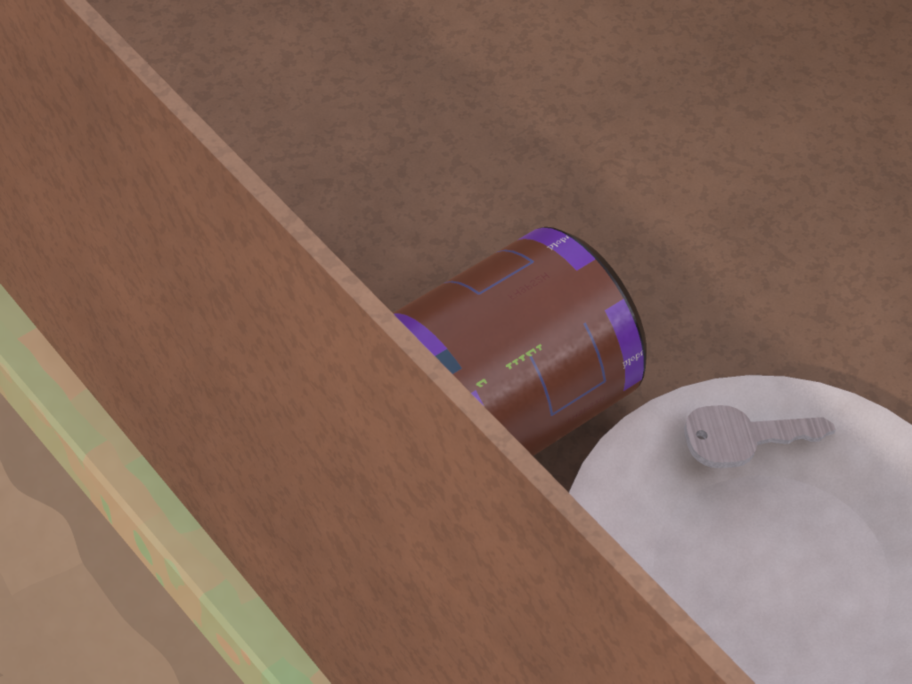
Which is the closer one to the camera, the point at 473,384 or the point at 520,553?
the point at 520,553

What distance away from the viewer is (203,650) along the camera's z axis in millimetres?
1581

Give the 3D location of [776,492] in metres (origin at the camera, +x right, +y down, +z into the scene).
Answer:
(0.110, 0.052, 0.679)

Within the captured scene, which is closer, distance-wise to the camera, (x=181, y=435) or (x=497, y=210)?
(x=181, y=435)

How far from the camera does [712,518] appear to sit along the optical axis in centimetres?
67.2

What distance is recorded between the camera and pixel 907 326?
0.730 metres

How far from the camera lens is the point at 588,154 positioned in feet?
2.580

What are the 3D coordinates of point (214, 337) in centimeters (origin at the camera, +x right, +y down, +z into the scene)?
(-6.8, -0.1, 55.9)

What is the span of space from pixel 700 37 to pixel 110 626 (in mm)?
927

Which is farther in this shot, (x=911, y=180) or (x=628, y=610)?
(x=911, y=180)

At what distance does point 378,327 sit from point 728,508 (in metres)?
0.256

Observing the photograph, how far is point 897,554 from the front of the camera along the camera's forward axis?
0.661 meters

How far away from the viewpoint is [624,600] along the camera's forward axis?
414mm

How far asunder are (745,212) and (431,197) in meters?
0.122

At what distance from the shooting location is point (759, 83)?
2.662 feet

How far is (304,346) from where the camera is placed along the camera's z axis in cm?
50.0

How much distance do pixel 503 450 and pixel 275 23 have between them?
0.445 meters
